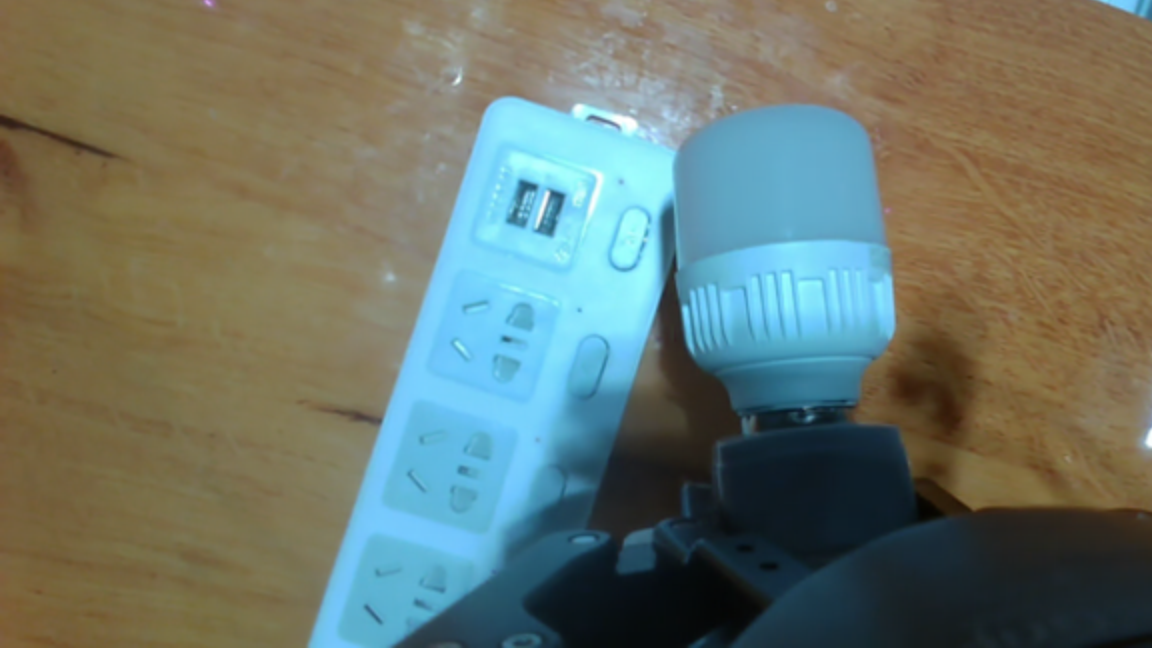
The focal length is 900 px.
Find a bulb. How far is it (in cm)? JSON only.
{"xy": [785, 275], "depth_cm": 16.6}
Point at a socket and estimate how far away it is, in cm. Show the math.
Pixel: (451, 467)
Opposite edges: (433, 519), (468, 414)
Size in the image = √((468 - 433)² + (519 - 414)²) = 111 px
Real size ≈ 3.3 cm
Distance from the camera = focal length × real size / size in the image = 900 × 3.3 / 111 = 26.8 cm
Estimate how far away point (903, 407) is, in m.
0.314
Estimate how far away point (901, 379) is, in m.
0.314
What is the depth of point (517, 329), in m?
0.277
